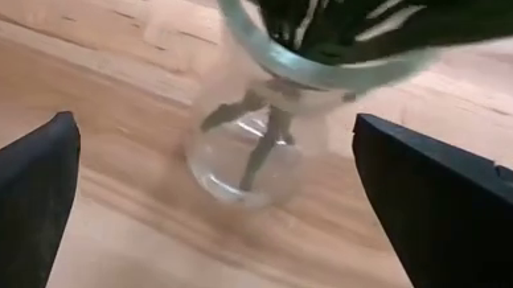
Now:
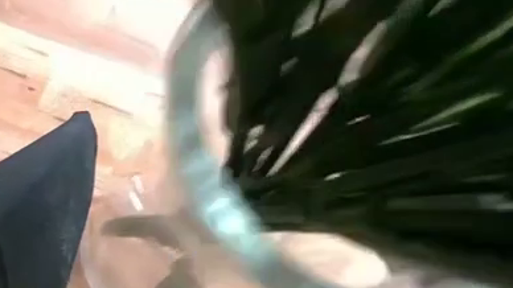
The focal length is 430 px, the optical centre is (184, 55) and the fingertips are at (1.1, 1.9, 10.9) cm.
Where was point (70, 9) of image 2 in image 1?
out of view
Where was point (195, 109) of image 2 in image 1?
[241, 10]
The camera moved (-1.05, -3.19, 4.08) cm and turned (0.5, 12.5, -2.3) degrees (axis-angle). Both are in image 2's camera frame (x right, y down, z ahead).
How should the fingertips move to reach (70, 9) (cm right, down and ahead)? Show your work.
In image 1: out of view, so can't triangulate
Depth by eye ~ 21.5 cm
Right of the camera = (x - centre x) * depth / focal length = (70 - 184) * 21.5 / 430 = -5.7 cm
Down from the camera = (y - centre y) * depth / focal length = (9 - 55) * 21.5 / 430 = -2.3 cm
From the fingertips = (right, down, depth) - fingertips = (-5.7, -2.3, 21.5) - (1.1, 1.9, 10.9) = (-6.8, -4.2, 10.6) cm
If I closed now, would that point be between the fingertips? no
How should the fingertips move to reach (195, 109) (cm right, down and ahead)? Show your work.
In image 1: (241, 10)
Lens distortion: small
With the camera's turn undone = (241, 10) rotated by (-0.5, -12.5, 2.3) degrees = (148, 14)
Disparity in y = 14 - 109 = -95 px
Pixels from centre = 14 - 55 = -41 px
Depth = (focal length * move down - pixels from centre * move ahead) / disparity = (430 * (-3.19) - (-41) * 4.08) / (-95) = (-1371.7 - (-167.28)) / (-95) = -1204.42 / (-95) = 12.7 cm
Right of the camera = (x - centre x) * depth / focal length = (195 - 184) * 12.7 / 430 = 0.3 cm
Down from the camera = (y - centre y) * depth / focal length = (109 - 55) * 12.7 / 430 = 1.6 cm
From the fingertips = (right, down, depth) - fingertips = (0.3, 1.6, 12.7) - (1.1, 1.9, 10.9) = (-0.8, -0.3, 1.8) cm
If I closed now, would that point be between the fingertips? no
